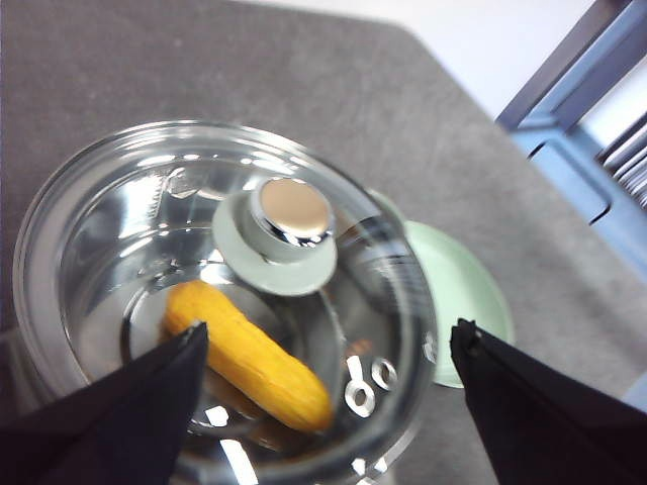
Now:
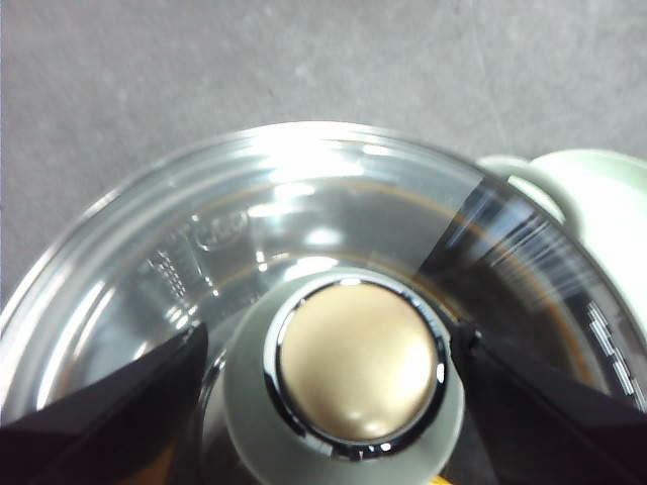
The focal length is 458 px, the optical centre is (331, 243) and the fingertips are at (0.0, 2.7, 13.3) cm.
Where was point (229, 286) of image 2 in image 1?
[170, 235]
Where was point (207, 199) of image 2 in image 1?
[197, 157]
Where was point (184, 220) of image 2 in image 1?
[175, 166]
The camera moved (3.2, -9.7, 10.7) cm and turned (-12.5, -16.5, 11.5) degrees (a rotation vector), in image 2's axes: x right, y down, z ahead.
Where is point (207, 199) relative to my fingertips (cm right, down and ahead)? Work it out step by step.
In image 1: (197, 157)
Lens distortion: small
Corrected for the turn = (197, 157) rotated by (12.5, 16.5, -11.5) degrees = (304, 71)
Shift in y = 71 − 199 = -128 px
Pixels from centre = 71 − 243 = -172 px
Depth = (focal length × move down − pixels from centre × move ahead) ÷ shift = (458 × (-9.7) − (-172) × 10.7) ÷ (-128) = (-4442.6 − (-1840.4)) ÷ (-128) = -2602.2 ÷ (-128) = 20.3 cm
Right of the camera = (x − centre x) × depth ÷ focal length = (207 − 331) × 20.3 ÷ 458 = -5.5 cm
Down from the camera = (y − centre y) × depth ÷ focal length = (199 − 243) × 20.3 ÷ 458 = -2.0 cm
Offset = (right, down, depth) − fingertips = (-5.5, -2.0, 20.3) − (0.0, 2.7, 13.3) = (-5.5, -4.7, 7.0) cm
Between the fingers? no
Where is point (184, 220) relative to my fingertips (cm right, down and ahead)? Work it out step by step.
In image 1: (175, 166)
Lens distortion: small
Corrected for the turn = (175, 166) rotated by (12.5, 16.5, -11.5) degrees = (286, 86)
Shift in y = 86 − 220 = -134 px
Pixels from centre = 86 − 243 = -157 px
Depth = (focal length × move down − pixels from centre × move ahead) ÷ shift = (458 × (-9.7) − (-157) × 10.7) ÷ (-134) = (-4442.6 − (-1679.9)) ÷ (-134) = -2762.7 ÷ (-134) = 20.6 cm
Right of the camera = (x − centre x) × depth ÷ focal length = (184 − 331) × 20.6 ÷ 458 = -6.6 cm
Down from the camera = (y − centre y) × depth ÷ focal length = (220 − 243) × 20.6 ÷ 458 = -1.0 cm
Offset = (right, down, depth) − fingertips = (-6.6, -1.0, 20.6) − (0.0, 2.7, 13.3) = (-6.6, -3.7, 7.3) cm
Between the fingers? no
